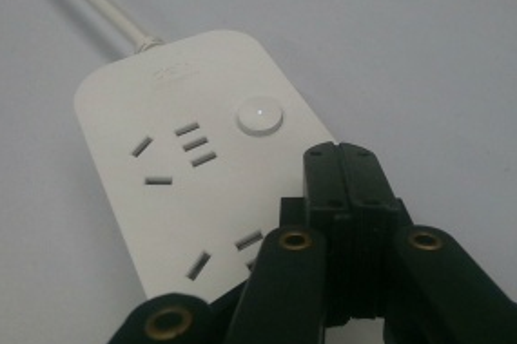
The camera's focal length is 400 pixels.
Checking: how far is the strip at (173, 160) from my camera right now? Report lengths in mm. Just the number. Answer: 116
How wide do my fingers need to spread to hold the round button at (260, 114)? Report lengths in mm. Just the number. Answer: 14
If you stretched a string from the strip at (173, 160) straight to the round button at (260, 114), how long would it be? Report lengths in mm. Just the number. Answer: 30
